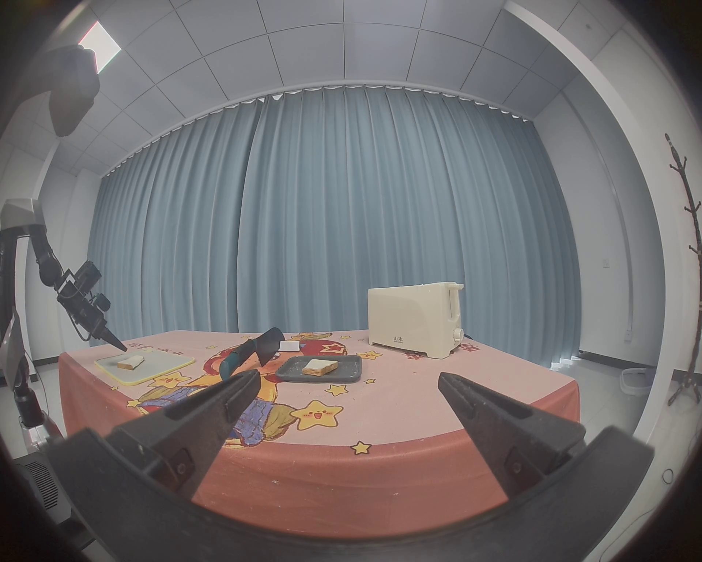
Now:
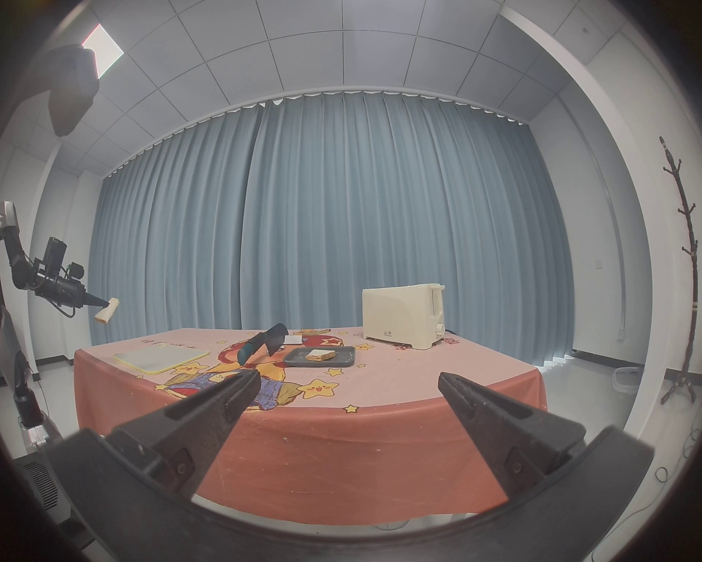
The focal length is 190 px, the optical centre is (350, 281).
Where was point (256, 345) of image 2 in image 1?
[243, 355]
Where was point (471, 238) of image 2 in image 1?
[478, 236]
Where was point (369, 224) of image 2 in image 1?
[373, 220]
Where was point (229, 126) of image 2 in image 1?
[227, 122]
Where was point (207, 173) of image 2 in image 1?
[204, 169]
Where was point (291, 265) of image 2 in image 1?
[290, 264]
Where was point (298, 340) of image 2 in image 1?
[296, 347]
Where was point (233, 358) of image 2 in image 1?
[217, 368]
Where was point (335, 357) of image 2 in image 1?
[338, 369]
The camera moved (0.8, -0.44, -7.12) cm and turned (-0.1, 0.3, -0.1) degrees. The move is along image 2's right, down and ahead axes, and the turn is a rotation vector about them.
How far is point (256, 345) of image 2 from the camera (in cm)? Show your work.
Match in image 1: (243, 355)
Lens distortion: too large to triangulate
Depth by eye ≈ 37.4 cm
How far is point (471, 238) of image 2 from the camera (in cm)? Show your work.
Match in image 1: (478, 236)
Lens distortion: too large to triangulate
Depth by eye ≈ 134.1 cm
